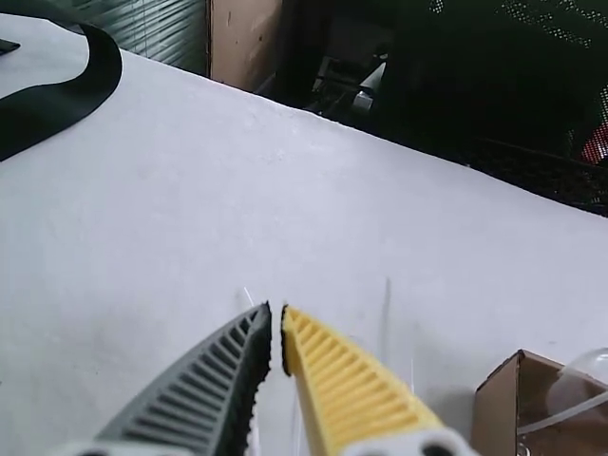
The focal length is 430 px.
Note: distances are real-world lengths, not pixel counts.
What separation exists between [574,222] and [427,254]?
0.568ft

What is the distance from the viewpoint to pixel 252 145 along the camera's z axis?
1.313 ft

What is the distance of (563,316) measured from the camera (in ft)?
1.067

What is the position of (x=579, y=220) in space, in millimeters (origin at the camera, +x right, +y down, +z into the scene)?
(265, -8, 414)

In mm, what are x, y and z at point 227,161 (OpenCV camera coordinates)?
(-68, -59, 377)

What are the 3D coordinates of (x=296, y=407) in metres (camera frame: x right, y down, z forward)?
(-0.004, 0.099, 0.240)

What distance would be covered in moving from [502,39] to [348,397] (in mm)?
587

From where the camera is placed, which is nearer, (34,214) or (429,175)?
(34,214)

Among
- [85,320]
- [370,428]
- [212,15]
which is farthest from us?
[212,15]

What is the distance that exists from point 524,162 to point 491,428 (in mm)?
490

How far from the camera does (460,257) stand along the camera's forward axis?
349 mm

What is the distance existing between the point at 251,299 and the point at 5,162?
0.218 m

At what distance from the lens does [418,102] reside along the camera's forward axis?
0.642 meters

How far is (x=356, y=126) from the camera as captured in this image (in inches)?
28.68

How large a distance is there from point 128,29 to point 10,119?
23.11 inches

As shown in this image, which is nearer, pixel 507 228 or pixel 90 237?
pixel 90 237

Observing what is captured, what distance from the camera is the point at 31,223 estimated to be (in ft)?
0.956

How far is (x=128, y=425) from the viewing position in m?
0.084

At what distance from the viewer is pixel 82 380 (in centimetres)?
22.8

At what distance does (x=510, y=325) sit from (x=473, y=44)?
0.407m

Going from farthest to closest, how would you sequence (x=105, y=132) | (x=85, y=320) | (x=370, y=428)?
(x=105, y=132) → (x=85, y=320) → (x=370, y=428)

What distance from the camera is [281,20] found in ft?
4.338
